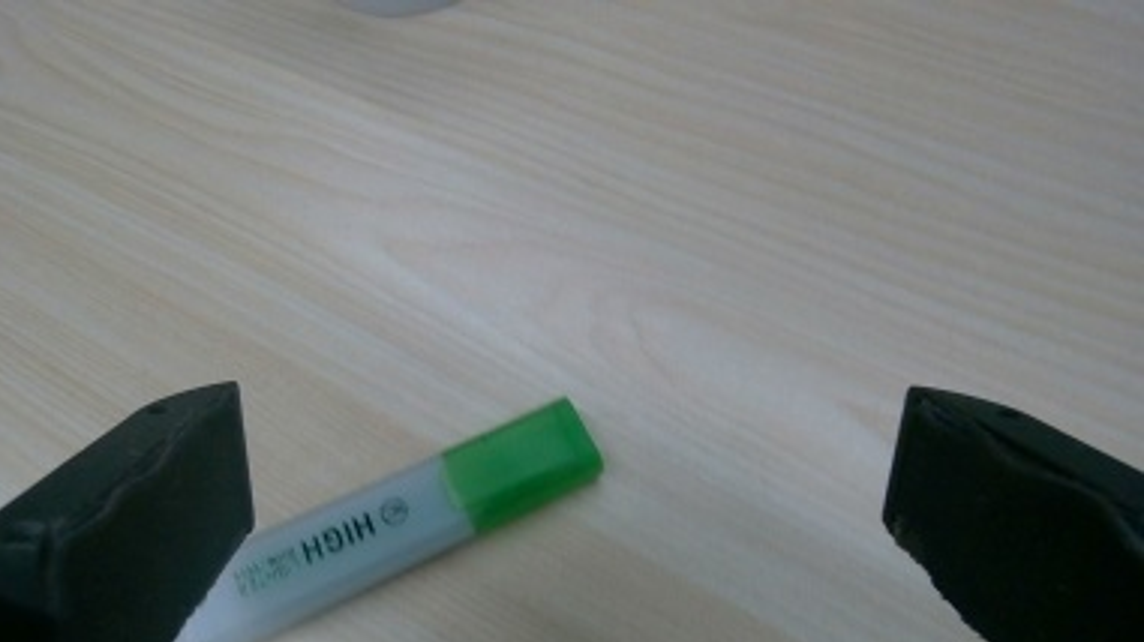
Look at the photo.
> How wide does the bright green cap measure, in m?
Around 0.024 meters
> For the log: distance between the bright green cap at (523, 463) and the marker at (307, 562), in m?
Around 0.061 meters
